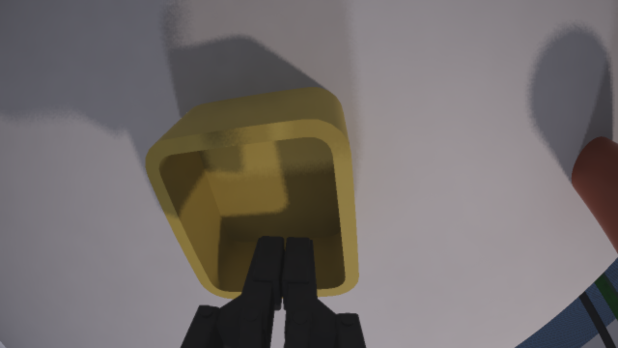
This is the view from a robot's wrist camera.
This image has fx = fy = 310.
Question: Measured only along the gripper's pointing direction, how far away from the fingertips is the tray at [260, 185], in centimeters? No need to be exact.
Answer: 5 cm.

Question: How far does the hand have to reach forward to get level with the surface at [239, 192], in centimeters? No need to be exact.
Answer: 5 cm.

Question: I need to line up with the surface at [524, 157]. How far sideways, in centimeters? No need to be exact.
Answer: 14 cm to the right.

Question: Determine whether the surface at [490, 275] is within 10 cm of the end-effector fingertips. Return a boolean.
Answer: False

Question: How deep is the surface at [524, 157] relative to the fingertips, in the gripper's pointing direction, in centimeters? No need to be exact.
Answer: 5 cm.

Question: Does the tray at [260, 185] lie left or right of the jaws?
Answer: Left.

